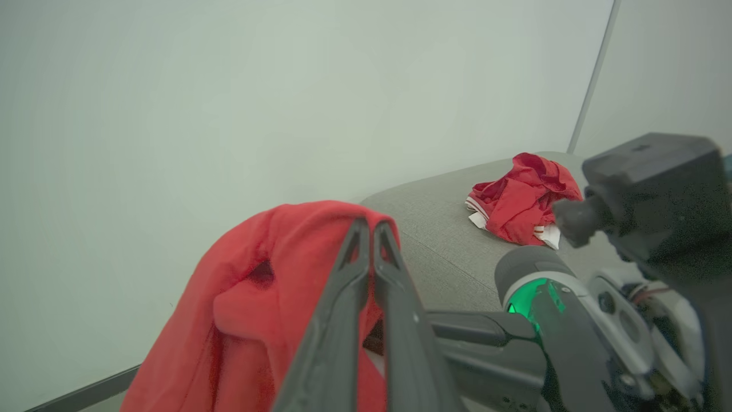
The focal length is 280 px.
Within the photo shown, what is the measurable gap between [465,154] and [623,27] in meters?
0.967

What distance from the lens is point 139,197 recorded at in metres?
0.457

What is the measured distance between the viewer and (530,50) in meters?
0.976

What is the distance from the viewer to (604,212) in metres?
0.107

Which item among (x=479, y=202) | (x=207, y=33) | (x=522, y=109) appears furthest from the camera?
(x=522, y=109)

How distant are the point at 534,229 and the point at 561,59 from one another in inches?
43.67

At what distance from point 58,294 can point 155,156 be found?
283 millimetres

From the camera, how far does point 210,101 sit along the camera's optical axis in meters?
0.468

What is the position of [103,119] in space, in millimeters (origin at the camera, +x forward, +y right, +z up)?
(392, -390, 147)

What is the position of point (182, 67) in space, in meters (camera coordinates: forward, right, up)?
(0.427, -0.291, 0.239)

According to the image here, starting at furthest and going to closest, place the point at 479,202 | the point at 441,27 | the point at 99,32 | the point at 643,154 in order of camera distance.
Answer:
the point at 441,27 > the point at 479,202 > the point at 99,32 > the point at 643,154

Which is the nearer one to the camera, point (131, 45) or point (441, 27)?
point (131, 45)

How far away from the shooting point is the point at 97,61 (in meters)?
0.364

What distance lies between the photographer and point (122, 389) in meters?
0.536

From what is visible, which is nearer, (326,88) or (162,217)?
(162,217)

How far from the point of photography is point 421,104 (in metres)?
0.761

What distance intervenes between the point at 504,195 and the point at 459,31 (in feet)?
1.732

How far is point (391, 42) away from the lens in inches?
24.83

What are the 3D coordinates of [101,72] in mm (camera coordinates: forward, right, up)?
(371, -376, 207)

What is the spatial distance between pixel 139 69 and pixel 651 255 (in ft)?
1.913

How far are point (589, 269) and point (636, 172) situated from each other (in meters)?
0.444

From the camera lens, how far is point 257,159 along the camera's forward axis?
0.556 m

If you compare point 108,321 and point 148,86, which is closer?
point 148,86
